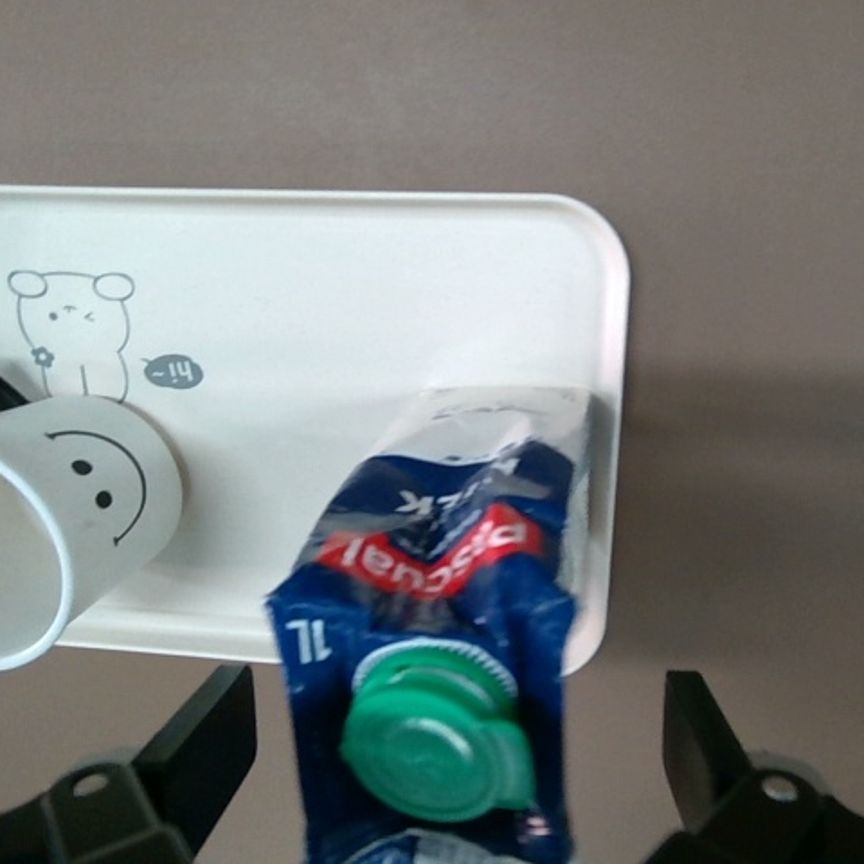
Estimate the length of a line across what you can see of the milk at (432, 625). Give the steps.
Physical size ≈ 5.6 cm
Edges: (270, 618), (570, 632)
Apparent size = √((570 - 270)² + (632 - 618)²) = 300 px
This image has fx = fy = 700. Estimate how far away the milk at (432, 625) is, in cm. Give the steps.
Depth = focal length · physical size / apparent size = 700 · 5.6 / 300 = 13.1 cm
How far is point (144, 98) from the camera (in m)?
0.29
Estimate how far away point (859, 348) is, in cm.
28.9
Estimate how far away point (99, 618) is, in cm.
35.7
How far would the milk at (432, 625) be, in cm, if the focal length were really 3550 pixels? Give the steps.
Depth = focal length · physical size / apparent size = 3550 · 5.6 / 300 = 66.3 cm
